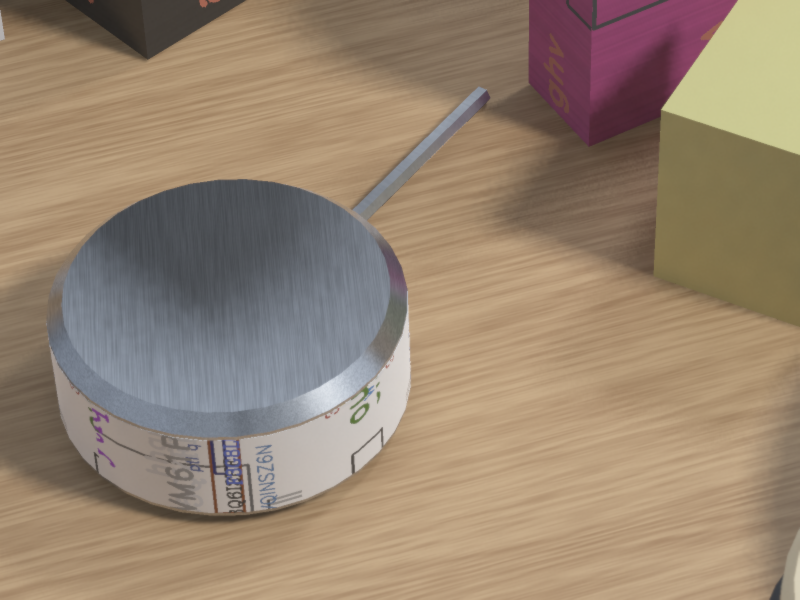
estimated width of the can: 83 millimetres.
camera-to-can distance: 688 millimetres.
